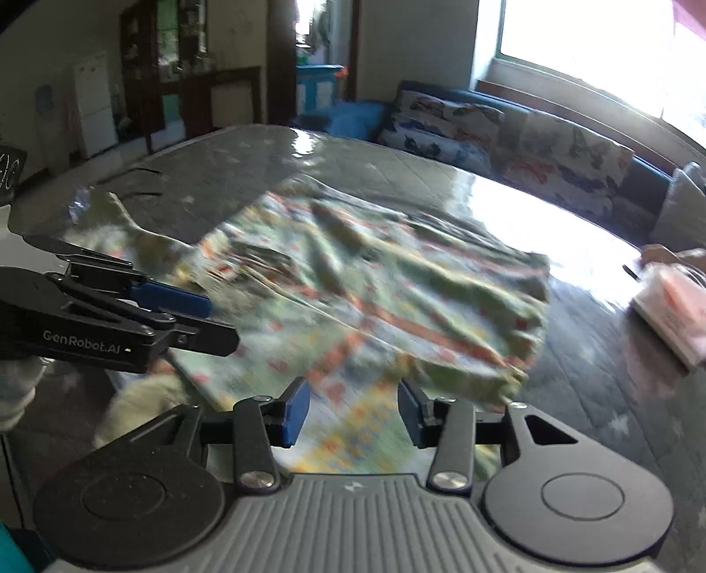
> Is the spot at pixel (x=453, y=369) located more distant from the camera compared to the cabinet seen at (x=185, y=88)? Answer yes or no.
No
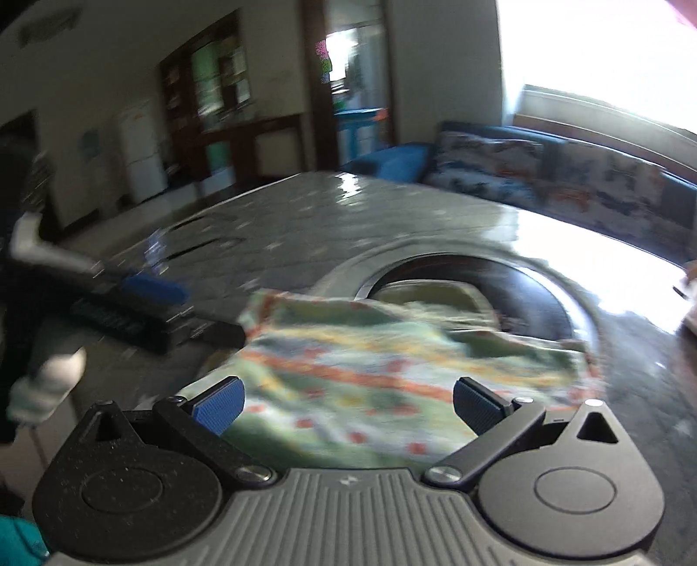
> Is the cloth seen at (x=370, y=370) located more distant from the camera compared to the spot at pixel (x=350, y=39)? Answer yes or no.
No
